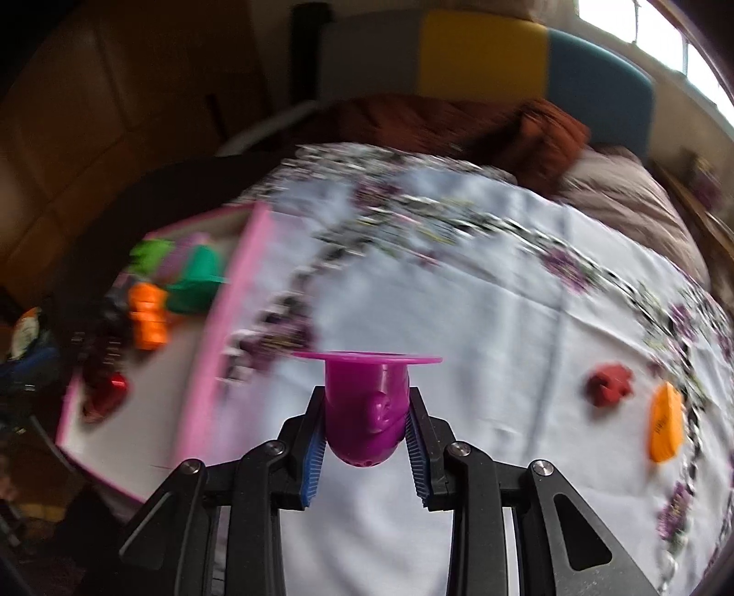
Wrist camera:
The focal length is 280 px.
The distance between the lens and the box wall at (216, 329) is 18.3 cm.
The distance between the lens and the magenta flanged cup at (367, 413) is 9.1 cm.
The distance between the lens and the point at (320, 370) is 19.2 cm.
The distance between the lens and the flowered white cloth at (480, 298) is 22.0 cm.
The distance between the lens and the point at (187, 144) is 83.1 cm.
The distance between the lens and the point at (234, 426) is 17.1 cm.
